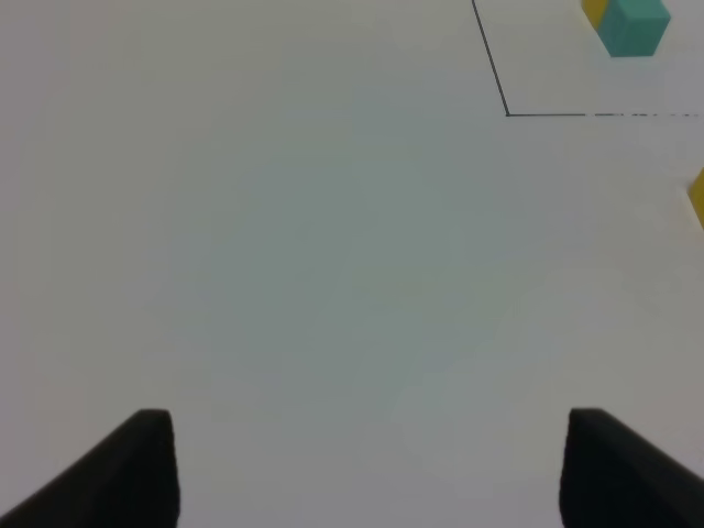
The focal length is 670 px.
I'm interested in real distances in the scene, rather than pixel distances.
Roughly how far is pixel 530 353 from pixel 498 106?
0.203 m

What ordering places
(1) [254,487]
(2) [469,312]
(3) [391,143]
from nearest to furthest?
(1) [254,487]
(2) [469,312]
(3) [391,143]

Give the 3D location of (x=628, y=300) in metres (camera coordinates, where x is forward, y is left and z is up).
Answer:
(0.371, -0.149, -0.018)

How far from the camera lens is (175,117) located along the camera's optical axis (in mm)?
445

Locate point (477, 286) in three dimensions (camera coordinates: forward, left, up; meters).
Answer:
(0.371, -0.067, -0.010)

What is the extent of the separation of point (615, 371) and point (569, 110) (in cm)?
20.9

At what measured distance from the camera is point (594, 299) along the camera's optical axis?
370mm

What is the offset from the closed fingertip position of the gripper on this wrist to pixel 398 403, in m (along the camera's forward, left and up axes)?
(0.201, -0.016, -0.035)

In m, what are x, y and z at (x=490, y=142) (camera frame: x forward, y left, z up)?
(0.448, -0.088, 0.084)

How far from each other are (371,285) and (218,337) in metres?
0.087

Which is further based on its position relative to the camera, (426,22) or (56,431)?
(426,22)

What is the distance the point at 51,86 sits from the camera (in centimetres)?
45.7

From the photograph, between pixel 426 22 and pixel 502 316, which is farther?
pixel 426 22

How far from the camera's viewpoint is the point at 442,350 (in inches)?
13.54

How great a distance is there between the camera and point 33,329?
0.338m

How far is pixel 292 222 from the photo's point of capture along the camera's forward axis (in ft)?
1.291

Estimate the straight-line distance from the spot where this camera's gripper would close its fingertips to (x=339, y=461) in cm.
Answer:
19.0

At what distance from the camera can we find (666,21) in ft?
1.619

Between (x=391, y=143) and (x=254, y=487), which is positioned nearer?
(x=254, y=487)

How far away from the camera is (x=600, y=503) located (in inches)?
4.11

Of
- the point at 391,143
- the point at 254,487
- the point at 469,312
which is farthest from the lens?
the point at 391,143

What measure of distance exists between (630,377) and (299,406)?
167 mm

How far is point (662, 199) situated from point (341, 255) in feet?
0.681

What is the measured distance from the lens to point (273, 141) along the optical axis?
0.437 meters

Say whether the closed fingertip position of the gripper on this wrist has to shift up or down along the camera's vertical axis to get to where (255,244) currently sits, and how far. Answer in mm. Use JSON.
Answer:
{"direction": "up", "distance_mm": 44}

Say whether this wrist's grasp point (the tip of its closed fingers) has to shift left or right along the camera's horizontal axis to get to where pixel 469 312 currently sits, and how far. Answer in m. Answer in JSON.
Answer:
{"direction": "right", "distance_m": 0.056}

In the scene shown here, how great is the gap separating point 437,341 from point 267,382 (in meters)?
0.090
